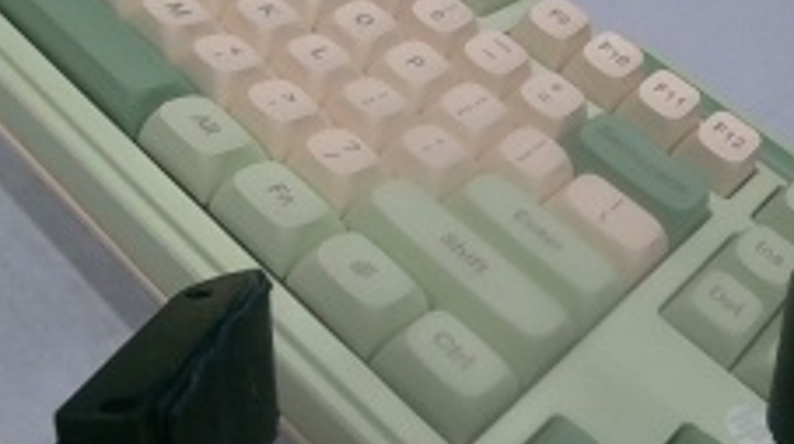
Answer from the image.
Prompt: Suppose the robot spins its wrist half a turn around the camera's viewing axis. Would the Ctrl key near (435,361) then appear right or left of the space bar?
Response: Left.

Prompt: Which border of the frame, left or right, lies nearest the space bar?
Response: Left.

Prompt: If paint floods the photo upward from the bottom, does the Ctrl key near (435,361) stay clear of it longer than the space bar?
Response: No.

